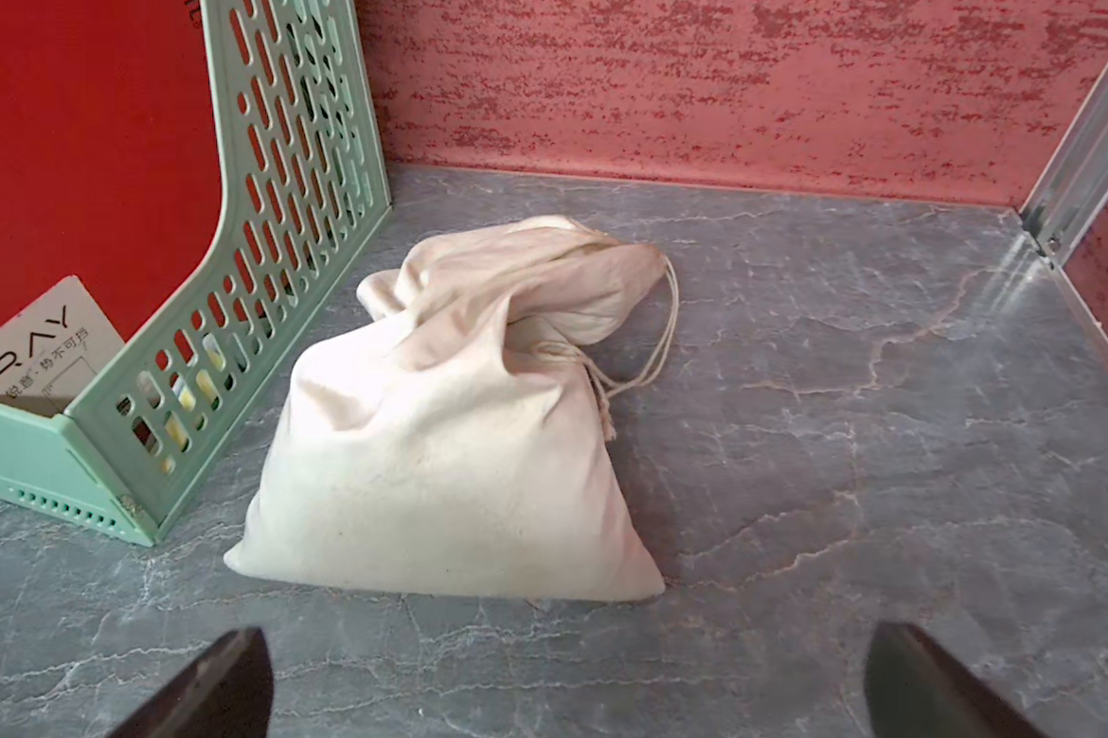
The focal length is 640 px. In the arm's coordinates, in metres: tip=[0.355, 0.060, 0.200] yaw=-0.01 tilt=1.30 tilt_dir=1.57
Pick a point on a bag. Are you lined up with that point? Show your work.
Bag: pixel (440, 474)
Going straight down, the gripper lands: below the image
Error right in the image ≈ -0.043 m
Error up in the image ≈ 0.091 m
Image right, in the arm's axes = (cos(yaw), sin(yaw)) = (cos(-0.01), sin(-0.01)) = (1.000, -0.010)
Image up, in the arm's axes = (-sin(yaw), cos(yaw)) = (0.010, 1.000)
Move = error right × image right + error up × image up = -0.043 × (1.000, -0.010) + 0.091 × (0.010, 1.000) = (-0.042, 0.091) m
Target = tip + move = (0.355, 0.060) + (-0.042, 0.091) = (0.313, 0.151) m
Length of the move = √((-0.042)² + 0.091²) = 0.100 m
Lined up (within 0.02 m)? 0.100 ≥ 0.02, so no
